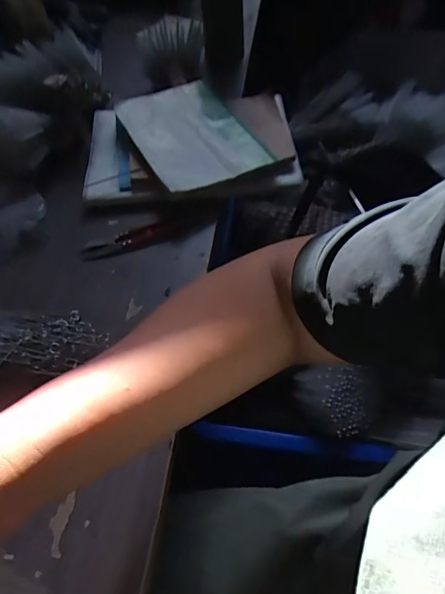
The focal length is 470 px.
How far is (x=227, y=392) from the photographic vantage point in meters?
0.309

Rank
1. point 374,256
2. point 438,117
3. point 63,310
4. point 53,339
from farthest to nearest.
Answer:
point 438,117
point 63,310
point 53,339
point 374,256

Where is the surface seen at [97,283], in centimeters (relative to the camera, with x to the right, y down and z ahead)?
(-13.2, -1.4, 49.0)

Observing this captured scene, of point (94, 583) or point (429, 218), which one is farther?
point (94, 583)

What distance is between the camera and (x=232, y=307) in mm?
304

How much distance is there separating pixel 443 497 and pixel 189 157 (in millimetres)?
454

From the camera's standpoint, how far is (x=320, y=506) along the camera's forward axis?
432 mm

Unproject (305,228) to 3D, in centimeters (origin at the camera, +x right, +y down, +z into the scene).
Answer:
(12.0, -9.8, 67.2)

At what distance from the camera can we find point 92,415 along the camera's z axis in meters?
0.249

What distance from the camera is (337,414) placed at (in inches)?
19.53

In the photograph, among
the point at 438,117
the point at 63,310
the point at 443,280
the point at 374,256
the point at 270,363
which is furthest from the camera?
the point at 438,117

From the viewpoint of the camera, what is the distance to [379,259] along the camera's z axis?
0.256m

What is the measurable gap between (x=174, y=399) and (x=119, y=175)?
356mm

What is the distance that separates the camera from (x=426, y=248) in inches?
9.09

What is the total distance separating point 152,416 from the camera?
0.897ft

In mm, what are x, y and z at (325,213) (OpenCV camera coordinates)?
(153, -124, 688)

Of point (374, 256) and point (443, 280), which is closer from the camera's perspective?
point (443, 280)

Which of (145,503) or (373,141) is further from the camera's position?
(373,141)

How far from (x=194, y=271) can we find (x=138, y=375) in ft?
0.762

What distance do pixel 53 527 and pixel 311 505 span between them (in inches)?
9.01

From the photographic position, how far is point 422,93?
2.523ft

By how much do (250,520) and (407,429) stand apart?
0.197 meters

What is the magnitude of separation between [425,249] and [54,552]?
1.061 feet
